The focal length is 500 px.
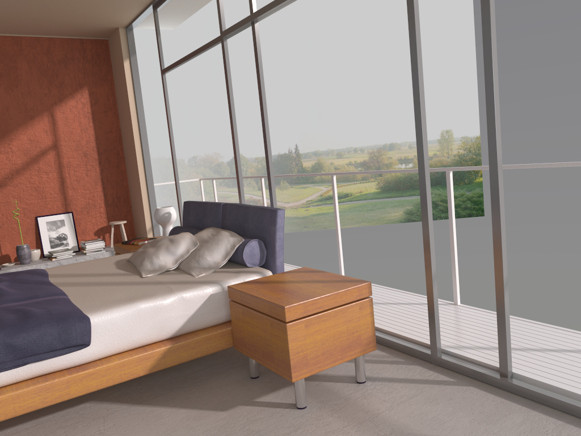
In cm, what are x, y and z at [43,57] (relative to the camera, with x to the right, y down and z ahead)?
(-325, -211, 662)

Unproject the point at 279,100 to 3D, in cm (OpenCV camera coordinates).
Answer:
(-51, -542, 2317)

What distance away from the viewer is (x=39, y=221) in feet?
21.9

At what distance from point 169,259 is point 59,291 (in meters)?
0.73

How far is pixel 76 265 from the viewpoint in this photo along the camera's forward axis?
4125mm

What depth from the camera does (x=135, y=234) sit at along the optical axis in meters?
7.39

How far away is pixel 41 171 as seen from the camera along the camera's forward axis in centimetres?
667

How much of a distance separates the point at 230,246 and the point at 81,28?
181 inches

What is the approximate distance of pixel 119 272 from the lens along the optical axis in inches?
144

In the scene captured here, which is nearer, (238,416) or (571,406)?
(571,406)

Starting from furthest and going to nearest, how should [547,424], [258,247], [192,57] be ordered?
[192,57] > [258,247] > [547,424]

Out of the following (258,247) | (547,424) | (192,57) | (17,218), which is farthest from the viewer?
(17,218)

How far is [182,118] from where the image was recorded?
23768 millimetres

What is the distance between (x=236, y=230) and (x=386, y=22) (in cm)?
2090

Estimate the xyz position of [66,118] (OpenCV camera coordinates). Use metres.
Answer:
(-3.03, -1.34, 6.81)

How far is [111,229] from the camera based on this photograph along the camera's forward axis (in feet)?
22.9

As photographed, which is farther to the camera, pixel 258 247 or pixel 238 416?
pixel 258 247

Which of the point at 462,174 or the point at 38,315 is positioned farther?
the point at 462,174

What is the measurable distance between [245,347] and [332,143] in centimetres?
2084

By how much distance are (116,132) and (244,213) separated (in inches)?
167

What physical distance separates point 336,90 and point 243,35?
4962mm

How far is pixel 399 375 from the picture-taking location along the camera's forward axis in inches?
111

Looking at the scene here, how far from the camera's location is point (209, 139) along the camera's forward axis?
23.8 metres
